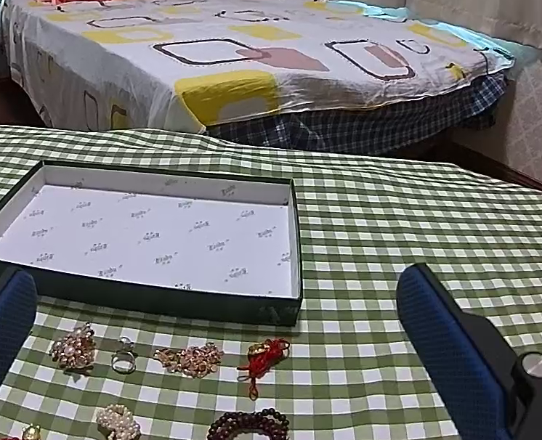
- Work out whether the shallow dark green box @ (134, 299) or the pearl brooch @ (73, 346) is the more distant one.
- the shallow dark green box
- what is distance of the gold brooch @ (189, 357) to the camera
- roughly 0.342 m
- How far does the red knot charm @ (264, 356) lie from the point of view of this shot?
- roughly 0.342 m
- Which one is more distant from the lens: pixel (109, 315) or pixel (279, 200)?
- pixel (279, 200)
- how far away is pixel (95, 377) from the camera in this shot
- roughly 0.313 m
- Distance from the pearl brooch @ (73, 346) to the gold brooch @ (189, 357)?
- roughly 0.092 m
